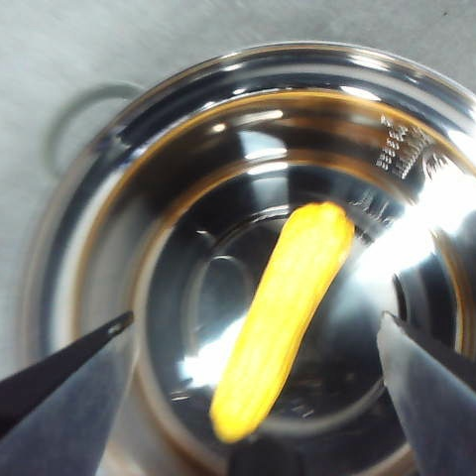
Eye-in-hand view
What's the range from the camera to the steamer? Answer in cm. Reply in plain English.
The estimated depth of the steamer from the camera is 19.7 centimeters.

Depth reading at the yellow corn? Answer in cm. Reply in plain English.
The picture puts the yellow corn at a depth of 23.0 centimeters.

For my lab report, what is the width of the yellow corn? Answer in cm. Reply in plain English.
The estimated width of the yellow corn is 3.2 centimeters.

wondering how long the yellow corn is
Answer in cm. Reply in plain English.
In real life, the yellow corn is about 13.7 centimeters long.

